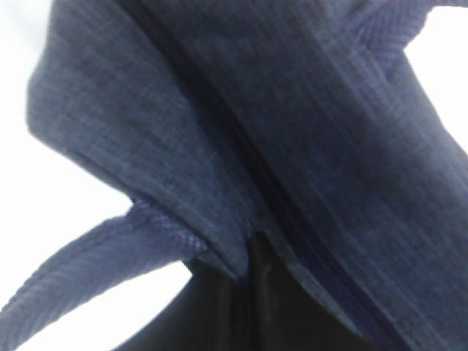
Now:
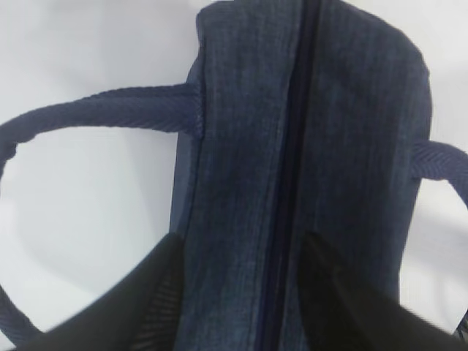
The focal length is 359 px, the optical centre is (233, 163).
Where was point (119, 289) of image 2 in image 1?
on the gripper
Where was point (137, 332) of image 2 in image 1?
on the gripper
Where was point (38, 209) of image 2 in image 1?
out of view
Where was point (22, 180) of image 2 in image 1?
out of view
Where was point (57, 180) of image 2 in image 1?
out of view
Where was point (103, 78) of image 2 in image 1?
out of view
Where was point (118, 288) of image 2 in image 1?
on the gripper
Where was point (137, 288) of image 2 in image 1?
on the gripper
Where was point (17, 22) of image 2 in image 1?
out of view
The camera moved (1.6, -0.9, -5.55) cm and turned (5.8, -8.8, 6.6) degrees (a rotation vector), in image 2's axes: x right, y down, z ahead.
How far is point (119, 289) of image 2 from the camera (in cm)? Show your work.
In image 1: it moves with the camera, so can't triangulate
Estimated depth ≈ 8.3 cm
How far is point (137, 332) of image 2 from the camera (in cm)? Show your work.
In image 1: it moves with the camera, so can't triangulate
Estimated depth ≈ 6.8 cm
